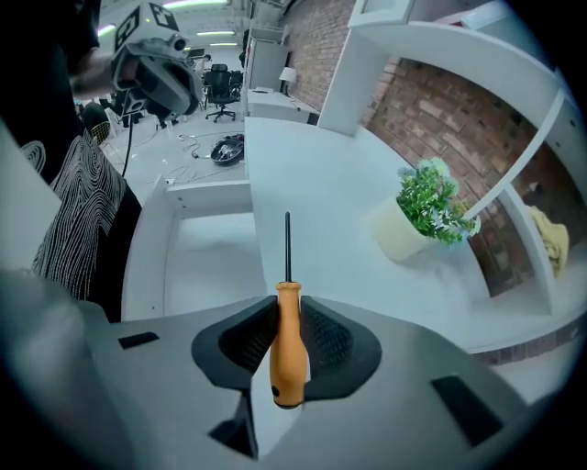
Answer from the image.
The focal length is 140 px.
**Question:** How far is the point at [333, 195] to the screwdriver @ [288, 341]? Use a full sentence.
**Answer:** In the real scene, the point at [333, 195] and the screwdriver @ [288, 341] are separated by 11.3 in, point to point.

**Question:** Which is nearer to the camera, would you say: the screwdriver @ [288, 341] or the point at [381, 301]? Use a full sentence.
**Answer:** Of the point at [381, 301] and the screwdriver @ [288, 341], the one nearer the lens is the screwdriver @ [288, 341].

**Question:** I want to know how far the point at [333, 195] is from the camera. Tell me briefly.
**Answer:** The depth at the point at [333, 195] is 12.0 in.

**Question:** Is the distance from the camera to the point at [364, 176] greater than the distance to the point at [277, 207]?
**Answer:** yep

**Question:** Camera-to-point at [250, 130] range? Use a full sentence.
**Answer:** Seen from the camera, the point at [250, 130] lies at a depth of 16.9 in.

**Question:** What's the z-distance of the point at [390, 202] from the camera? Use a full sentence.
**Answer:** As far as I can tell, the point at [390, 202] is 9.2 in from the camera.

